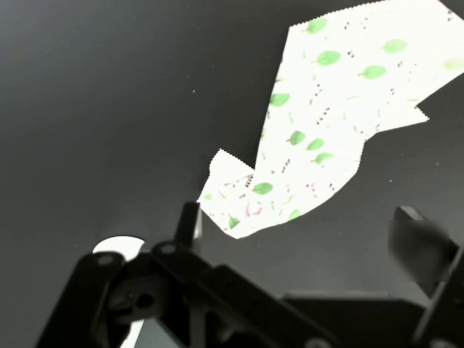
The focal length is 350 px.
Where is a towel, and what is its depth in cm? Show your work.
Pixel: (321, 106)
Opposite edges: (284, 45), (363, 144)
Size in pixels = sqrt((363 - 284)**2 + (144 - 45)**2) = 127 px
Physical size ~ 11.0 cm
Depth = focal length * physical size / size in pixels = 350 * 11.0 / 127 = 30.3 cm
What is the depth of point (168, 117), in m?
0.33
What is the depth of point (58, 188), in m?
0.37
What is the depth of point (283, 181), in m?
0.33
